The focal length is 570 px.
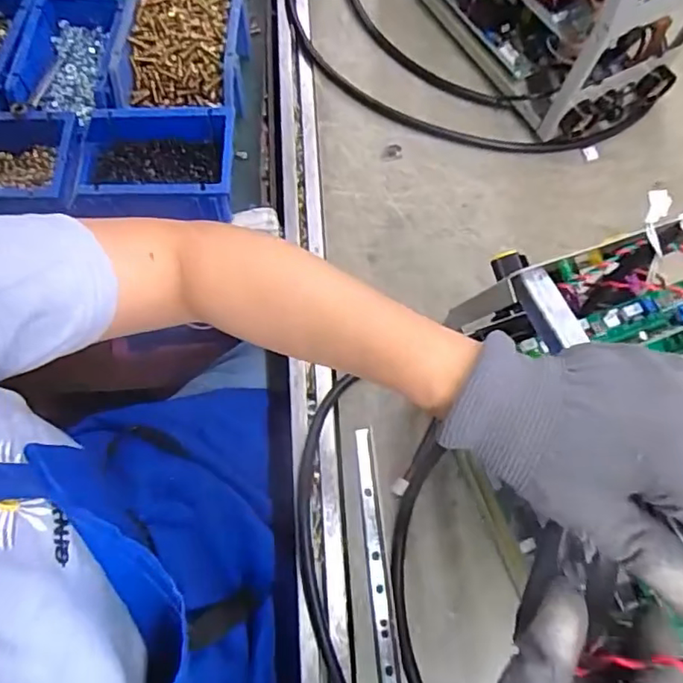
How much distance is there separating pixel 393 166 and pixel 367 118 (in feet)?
0.24

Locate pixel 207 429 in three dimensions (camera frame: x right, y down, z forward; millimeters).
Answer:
(-144, 95, 609)

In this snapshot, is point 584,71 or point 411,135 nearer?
point 584,71

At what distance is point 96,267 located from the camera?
0.944 feet

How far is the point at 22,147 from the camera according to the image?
544 mm

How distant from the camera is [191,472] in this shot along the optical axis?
22.59 inches

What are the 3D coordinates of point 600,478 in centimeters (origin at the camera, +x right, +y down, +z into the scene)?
(10.4, 5.5, 23.7)

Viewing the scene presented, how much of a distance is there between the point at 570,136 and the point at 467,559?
45.1 centimetres

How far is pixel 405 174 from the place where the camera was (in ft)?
2.03

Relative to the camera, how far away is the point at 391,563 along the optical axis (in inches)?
18.95

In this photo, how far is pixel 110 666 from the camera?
0.27m

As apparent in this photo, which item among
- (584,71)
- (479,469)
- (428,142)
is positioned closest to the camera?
(479,469)

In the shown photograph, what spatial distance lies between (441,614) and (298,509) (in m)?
0.14

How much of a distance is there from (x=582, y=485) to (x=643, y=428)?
1.30 inches

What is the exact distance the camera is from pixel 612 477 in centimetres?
23.5

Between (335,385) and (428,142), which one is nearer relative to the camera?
(335,385)

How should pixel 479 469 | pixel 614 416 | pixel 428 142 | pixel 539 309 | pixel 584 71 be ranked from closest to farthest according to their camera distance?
pixel 614 416
pixel 539 309
pixel 479 469
pixel 584 71
pixel 428 142

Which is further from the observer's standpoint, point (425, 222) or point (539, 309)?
point (425, 222)

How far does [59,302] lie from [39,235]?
3.7 cm

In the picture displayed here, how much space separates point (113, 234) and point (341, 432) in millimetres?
282

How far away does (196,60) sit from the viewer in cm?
55.4

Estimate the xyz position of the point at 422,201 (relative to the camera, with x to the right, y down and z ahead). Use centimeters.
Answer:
(8.6, -15.0, 60.9)

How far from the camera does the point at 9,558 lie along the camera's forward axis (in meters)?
0.23
